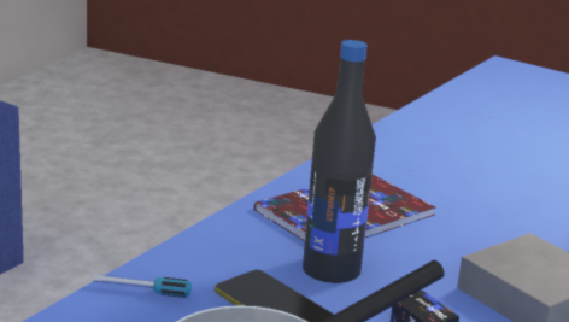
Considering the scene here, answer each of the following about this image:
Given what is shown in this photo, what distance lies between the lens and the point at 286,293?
127.9 cm

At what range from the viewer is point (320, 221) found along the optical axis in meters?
1.30

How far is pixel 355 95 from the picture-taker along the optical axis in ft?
4.11

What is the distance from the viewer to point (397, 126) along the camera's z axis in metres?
1.86

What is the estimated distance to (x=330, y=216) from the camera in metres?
1.29

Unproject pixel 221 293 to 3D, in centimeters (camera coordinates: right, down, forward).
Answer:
(-7.6, 15.9, 127.5)

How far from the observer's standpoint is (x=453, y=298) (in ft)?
4.30

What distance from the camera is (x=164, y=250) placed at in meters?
1.38

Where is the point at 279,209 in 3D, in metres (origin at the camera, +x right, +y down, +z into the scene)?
(-0.007, 0.068, 1.484)

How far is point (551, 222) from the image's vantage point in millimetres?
1535

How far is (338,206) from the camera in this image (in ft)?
4.22

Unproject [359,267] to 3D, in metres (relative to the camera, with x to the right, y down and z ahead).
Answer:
(0.096, 0.135, 1.342)

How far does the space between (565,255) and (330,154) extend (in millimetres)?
341
